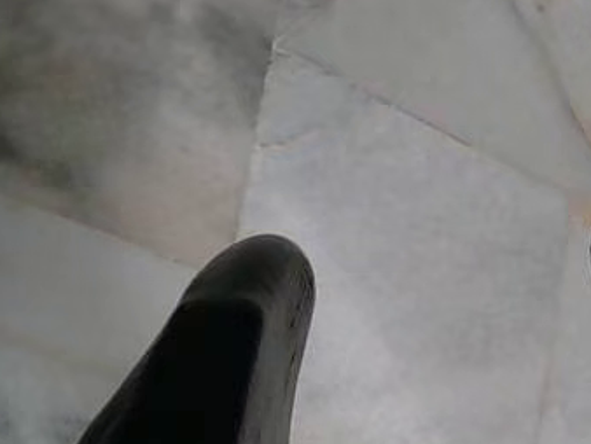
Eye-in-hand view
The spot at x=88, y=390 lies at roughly 24.7 inches from the camera.
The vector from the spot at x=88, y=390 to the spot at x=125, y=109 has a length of 10.0 inches.
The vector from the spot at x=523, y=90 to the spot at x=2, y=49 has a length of 19.1 inches.
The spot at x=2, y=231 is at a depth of 25.3 inches.
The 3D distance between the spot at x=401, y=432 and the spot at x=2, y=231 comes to 15.8 inches.
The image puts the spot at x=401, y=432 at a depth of 25.2 inches.
